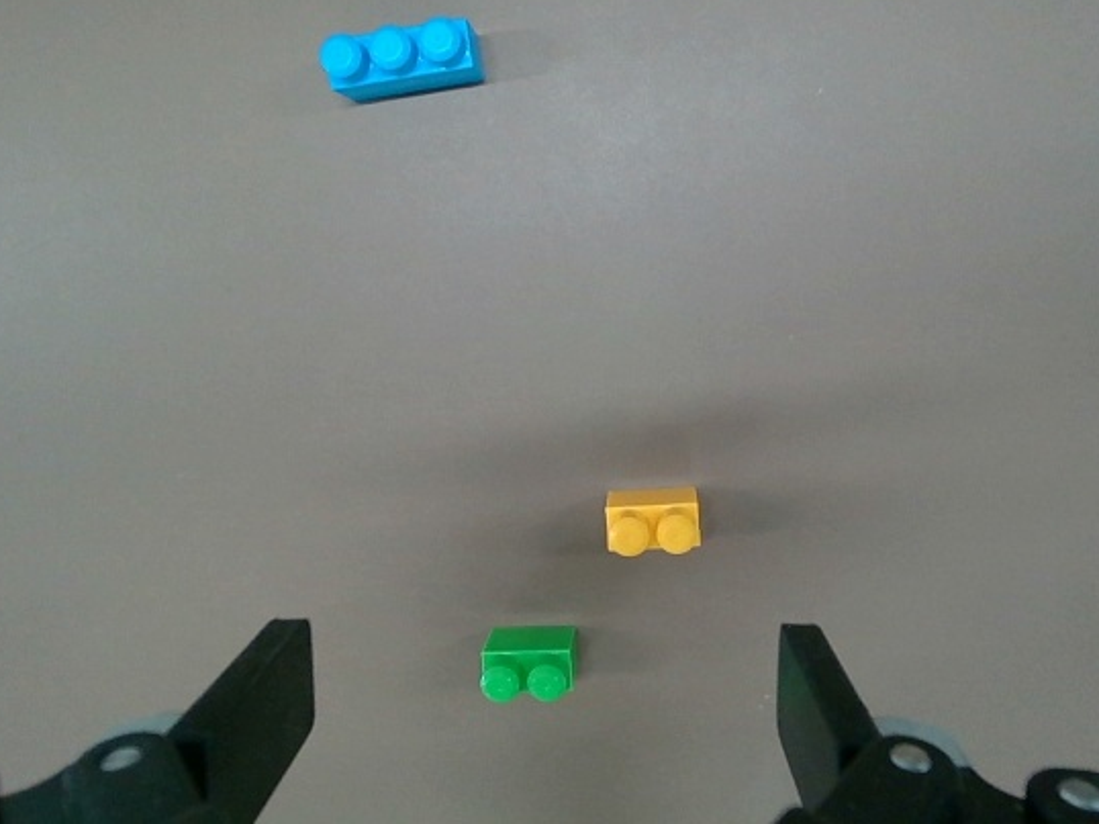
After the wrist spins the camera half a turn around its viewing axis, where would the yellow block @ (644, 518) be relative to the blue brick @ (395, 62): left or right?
Left.
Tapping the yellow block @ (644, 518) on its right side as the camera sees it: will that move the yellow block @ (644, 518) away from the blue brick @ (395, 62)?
No.
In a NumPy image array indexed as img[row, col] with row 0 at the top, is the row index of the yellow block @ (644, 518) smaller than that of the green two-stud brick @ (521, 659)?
Yes.
